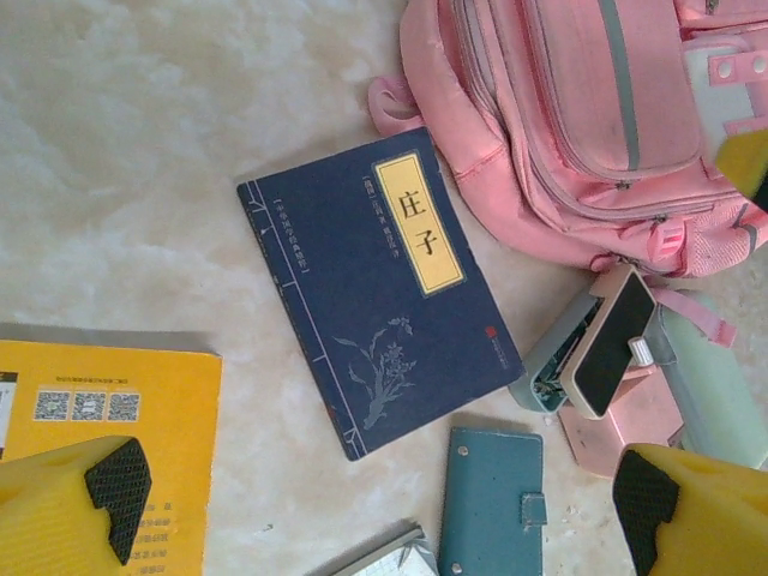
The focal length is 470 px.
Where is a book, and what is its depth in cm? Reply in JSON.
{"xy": [373, 301], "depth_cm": 30.5}
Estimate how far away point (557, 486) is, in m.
0.371
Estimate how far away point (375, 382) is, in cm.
30.0
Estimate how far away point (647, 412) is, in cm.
35.1
